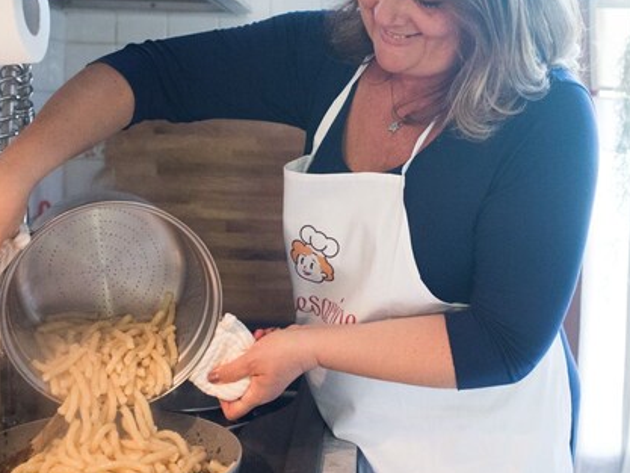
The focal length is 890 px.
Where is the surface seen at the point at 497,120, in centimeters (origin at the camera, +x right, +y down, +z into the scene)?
(23, -15, 111)

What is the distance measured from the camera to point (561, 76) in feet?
3.76

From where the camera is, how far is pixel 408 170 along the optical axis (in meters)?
1.17

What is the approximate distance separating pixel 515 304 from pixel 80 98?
578 millimetres

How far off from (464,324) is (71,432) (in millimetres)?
464

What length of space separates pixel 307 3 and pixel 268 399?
42.0 inches

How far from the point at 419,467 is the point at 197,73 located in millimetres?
625

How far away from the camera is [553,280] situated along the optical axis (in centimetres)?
106

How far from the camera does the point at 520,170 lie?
3.54ft

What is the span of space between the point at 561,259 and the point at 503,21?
30 cm

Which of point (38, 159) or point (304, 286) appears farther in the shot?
point (304, 286)

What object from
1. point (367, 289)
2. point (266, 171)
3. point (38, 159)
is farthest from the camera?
point (266, 171)

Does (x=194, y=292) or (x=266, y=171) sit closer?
(x=194, y=292)

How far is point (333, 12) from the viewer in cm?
132

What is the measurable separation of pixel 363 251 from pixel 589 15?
3.10 feet

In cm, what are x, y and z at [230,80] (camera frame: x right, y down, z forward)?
(-12, -23, 129)

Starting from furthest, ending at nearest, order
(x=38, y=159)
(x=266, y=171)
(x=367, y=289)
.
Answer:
1. (x=266, y=171)
2. (x=367, y=289)
3. (x=38, y=159)

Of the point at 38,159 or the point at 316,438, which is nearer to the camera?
the point at 38,159

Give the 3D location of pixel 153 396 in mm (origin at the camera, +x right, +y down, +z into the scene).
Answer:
(-188, 186, 1069)

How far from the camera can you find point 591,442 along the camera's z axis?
1.96m

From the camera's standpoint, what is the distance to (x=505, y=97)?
1110 millimetres

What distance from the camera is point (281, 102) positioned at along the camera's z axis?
53.0 inches

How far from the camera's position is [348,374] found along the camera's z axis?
120cm
